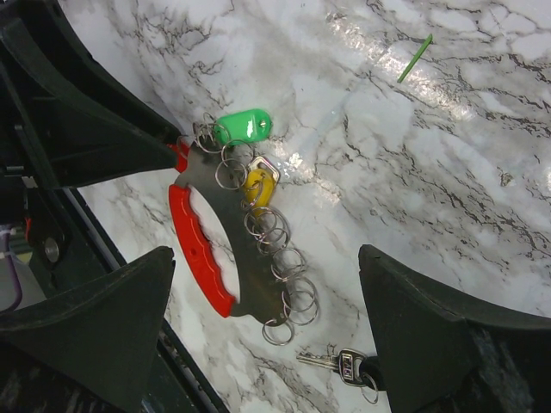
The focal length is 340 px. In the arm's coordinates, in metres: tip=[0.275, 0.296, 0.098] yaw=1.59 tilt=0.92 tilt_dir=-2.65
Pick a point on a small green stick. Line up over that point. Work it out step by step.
Small green stick: pixel (429, 39)
Spot straight below the gripper: (333, 229)
Offset right in the picture: about 0.056 m
Offset up in the picture: about 0.107 m
Picture right, in the arm's axes = (cos(yaw), sin(yaw)) = (cos(1.59), sin(1.59)) = (-0.019, 1.000)
Picture up, in the arm's axes = (-sin(yaw), cos(yaw)) = (-1.000, -0.019)
Move = offset right * picture right + offset up * picture up = 0.056 * (-0.019, 1.000) + 0.107 * (-1.000, -0.019) = (-0.108, 0.054) m
New position = tip + move = (0.275, 0.296) + (-0.108, 0.054) = (0.167, 0.350) m
Length of the move = sqrt((-0.108)^2 + 0.054^2) = 0.121 m
Already lined up (within 0.02 m)? 0.121 >= 0.02, so no
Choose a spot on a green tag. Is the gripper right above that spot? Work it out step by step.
Green tag: pixel (250, 126)
Spot straight below the gripper: (333, 229)
Offset right in the picture: about -0.059 m
Offset up in the picture: about 0.069 m
Picture right, in the arm's axes = (cos(yaw), sin(yaw)) = (cos(1.59), sin(1.59)) = (-0.019, 1.000)
Picture up, in the arm's axes = (-sin(yaw), cos(yaw)) = (-1.000, -0.019)
Move = offset right * picture right + offset up * picture up = -0.059 * (-0.019, 1.000) + 0.069 * (-1.000, -0.019) = (-0.068, -0.060) m
New position = tip + move = (0.275, 0.296) + (-0.068, -0.060) = (0.207, 0.236) m
Length of the move = sqrt((-0.068)^2 + (-0.060)^2) = 0.091 m
Lined up (within 0.02 m)? 0.091 >= 0.02, so no
